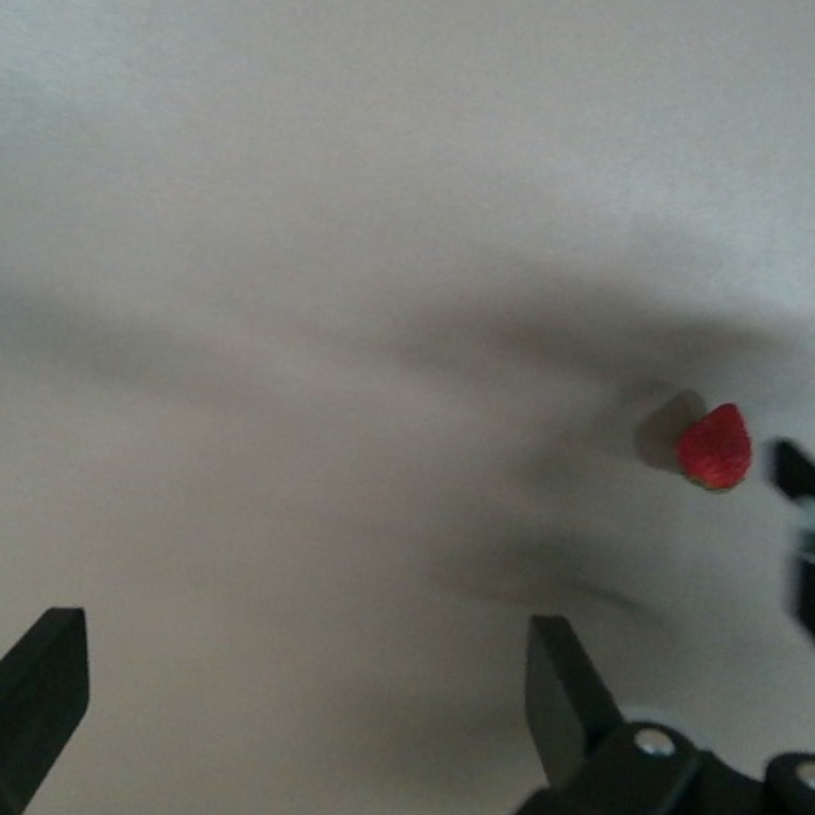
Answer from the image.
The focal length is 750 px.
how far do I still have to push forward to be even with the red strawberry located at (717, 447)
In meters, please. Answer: 0.153
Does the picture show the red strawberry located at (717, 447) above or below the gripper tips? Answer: above
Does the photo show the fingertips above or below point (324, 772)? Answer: above
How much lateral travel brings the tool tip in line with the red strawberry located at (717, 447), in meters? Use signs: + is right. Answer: 0.163
